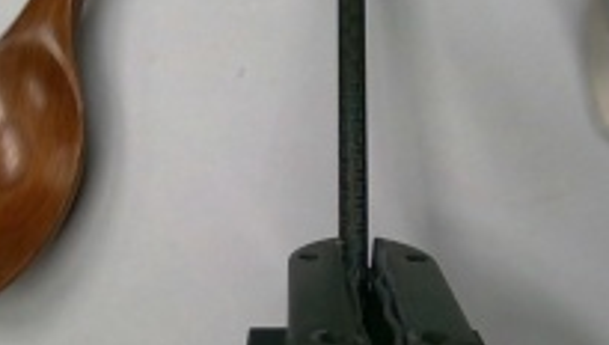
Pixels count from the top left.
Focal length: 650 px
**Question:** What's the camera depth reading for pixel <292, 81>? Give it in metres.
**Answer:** It's 0.146 m away.

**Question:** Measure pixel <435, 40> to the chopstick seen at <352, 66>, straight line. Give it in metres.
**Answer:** Close to 0.045 m.

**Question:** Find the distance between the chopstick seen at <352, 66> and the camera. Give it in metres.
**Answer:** Maybe 0.104 m.

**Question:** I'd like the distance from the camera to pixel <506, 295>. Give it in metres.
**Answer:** I'd say 0.127 m.

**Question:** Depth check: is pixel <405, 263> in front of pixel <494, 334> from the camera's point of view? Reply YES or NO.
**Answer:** YES

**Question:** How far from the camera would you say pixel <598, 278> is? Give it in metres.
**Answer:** Looks like 0.125 m.

